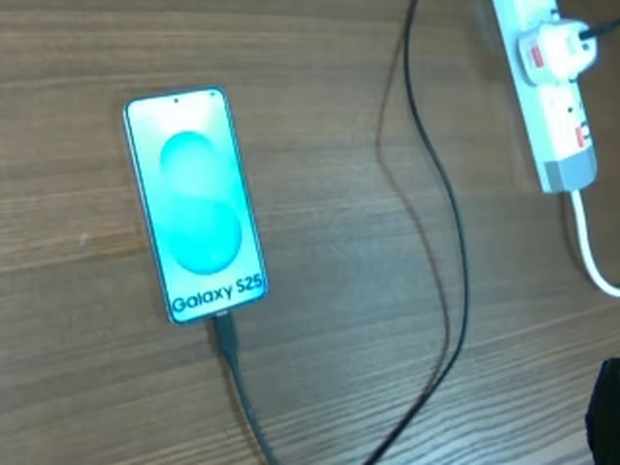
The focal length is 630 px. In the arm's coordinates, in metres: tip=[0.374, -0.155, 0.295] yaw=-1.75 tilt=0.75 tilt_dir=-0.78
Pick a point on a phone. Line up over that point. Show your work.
Phone: at (179, 123)
Where the gripper would land: (40, 290)
Gap right in the picture ≈ 0.079 m
Gap up in the picture ≈ 0.109 m
Picture right, in the arm's axes = (cos(yaw), sin(yaw)) = (cos(-1.75), sin(-1.75)) = (-0.178, -0.984)
Picture up, in the arm's axes = (-sin(yaw), cos(yaw)) = (0.984, -0.178)
Move = gap right × picture right + gap up × picture up = 0.079 × (-0.178, -0.984) + 0.109 × (0.984, -0.178) = (0.093, -0.097) m
New position = tip + move = (0.374, -0.155) + (0.093, -0.097) = (0.467, -0.252) m
Distance to move = √(0.093² + (-0.097)²) = 0.134 m
Lined up already (within 0.02 m)? 0.134 ≥ 0.02, so no
